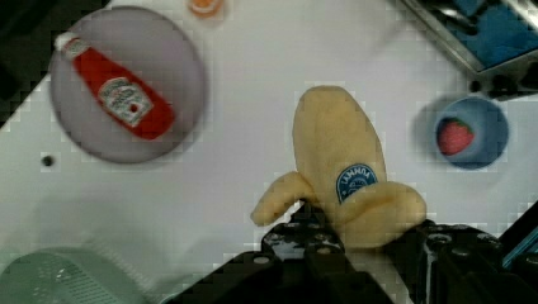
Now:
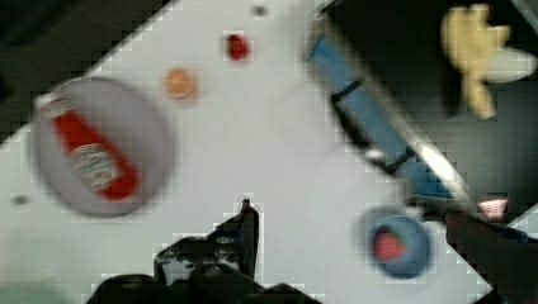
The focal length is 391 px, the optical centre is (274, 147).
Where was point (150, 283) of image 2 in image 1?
on the gripper
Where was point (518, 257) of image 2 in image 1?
on the gripper
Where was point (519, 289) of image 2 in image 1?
on the gripper
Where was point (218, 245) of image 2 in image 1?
on the gripper
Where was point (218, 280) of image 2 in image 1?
on the gripper
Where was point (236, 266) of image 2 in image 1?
on the gripper
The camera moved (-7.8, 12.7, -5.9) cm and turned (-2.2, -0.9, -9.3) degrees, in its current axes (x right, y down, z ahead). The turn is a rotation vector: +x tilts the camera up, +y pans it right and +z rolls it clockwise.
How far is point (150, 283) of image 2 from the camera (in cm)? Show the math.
In image 1: it moves with the camera, so can't triangulate
Depth by eye ≈ 9.6 cm
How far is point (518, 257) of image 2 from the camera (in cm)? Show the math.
In image 1: it moves with the camera, so can't triangulate
Depth by eye ≈ 12.2 cm
